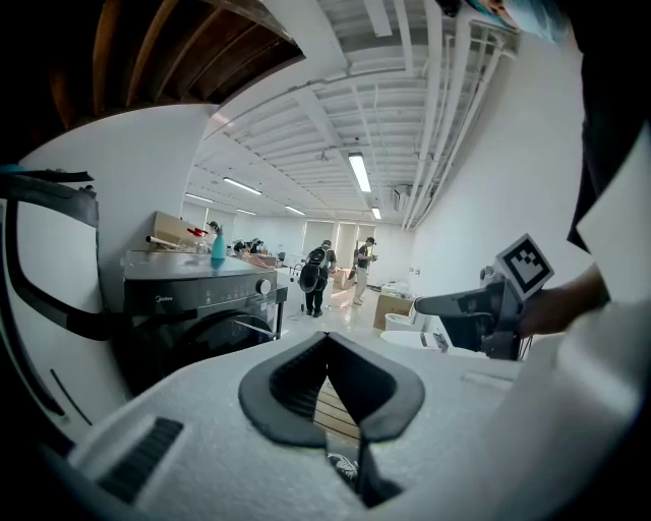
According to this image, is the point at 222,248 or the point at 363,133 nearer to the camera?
the point at 222,248

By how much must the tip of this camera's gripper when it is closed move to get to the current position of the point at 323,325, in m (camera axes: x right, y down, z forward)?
(-0.029, 1.126, 2.413)

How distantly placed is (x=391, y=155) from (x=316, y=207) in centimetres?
303.7

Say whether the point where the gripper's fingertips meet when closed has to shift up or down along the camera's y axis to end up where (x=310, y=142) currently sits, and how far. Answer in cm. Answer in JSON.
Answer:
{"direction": "up", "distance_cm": 186.4}

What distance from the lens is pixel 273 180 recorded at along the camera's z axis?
3714 mm

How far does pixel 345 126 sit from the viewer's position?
1664 millimetres

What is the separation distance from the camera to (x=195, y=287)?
0.371 metres

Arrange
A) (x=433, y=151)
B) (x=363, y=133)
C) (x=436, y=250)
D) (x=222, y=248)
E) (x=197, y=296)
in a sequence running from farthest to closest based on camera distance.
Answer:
1. (x=436, y=250)
2. (x=363, y=133)
3. (x=433, y=151)
4. (x=222, y=248)
5. (x=197, y=296)

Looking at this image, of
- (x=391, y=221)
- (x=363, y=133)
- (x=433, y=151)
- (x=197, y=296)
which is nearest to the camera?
(x=197, y=296)

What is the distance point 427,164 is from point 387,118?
3.054 ft

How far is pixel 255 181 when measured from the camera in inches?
150.61

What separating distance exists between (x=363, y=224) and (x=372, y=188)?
1678 millimetres

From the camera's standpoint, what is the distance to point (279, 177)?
3.495 m

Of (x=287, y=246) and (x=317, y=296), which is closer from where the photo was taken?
(x=317, y=296)

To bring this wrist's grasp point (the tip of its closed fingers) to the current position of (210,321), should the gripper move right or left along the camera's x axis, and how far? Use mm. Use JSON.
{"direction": "left", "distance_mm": 387}

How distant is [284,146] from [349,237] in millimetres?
3422

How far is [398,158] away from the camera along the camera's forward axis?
82.82 inches

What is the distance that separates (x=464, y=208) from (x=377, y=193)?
99.97 inches

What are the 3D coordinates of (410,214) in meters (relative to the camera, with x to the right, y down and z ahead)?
(2.402, -1.205, 3.940)

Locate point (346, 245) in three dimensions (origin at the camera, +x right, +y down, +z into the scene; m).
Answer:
(0.701, -0.370, 5.058)

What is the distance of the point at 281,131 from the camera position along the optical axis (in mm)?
1878

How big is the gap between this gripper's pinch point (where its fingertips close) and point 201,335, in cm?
53.8

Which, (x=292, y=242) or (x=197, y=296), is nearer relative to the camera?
(x=197, y=296)

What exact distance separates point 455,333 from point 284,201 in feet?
16.863

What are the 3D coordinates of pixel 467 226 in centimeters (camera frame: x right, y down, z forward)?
(154.0, -33.0, 130.2)

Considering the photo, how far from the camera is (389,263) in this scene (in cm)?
485.5

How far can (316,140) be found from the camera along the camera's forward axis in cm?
205.2
